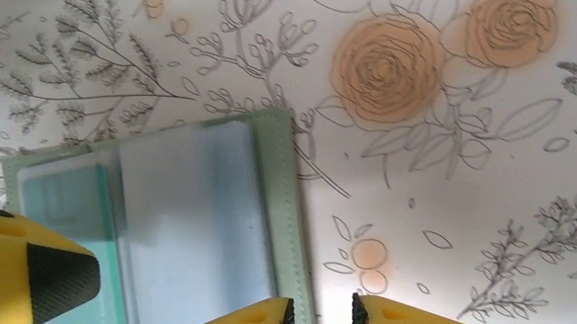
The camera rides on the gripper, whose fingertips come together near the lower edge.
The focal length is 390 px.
I need to center on the teal card seen at column 69, row 201. Shift left or right? Answer: left
From the tips of the fingers, how far forward along the approach axis is the teal card seen at column 69, row 201? Measure in millimeters. Digits only. Answer: 83
